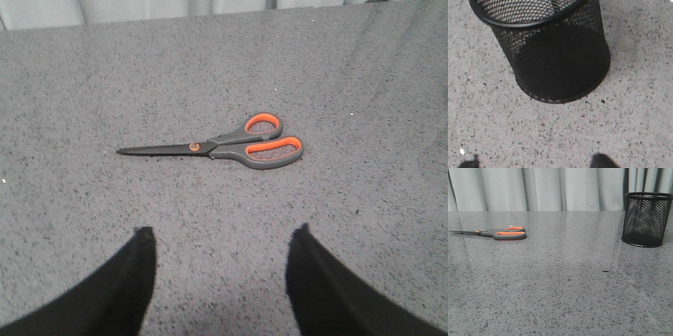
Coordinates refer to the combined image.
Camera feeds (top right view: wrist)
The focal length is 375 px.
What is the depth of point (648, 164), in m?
0.252
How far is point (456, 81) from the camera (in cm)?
33.6
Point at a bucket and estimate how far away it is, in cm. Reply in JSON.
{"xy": [547, 22], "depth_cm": 21.8}
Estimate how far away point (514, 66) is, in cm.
27.7
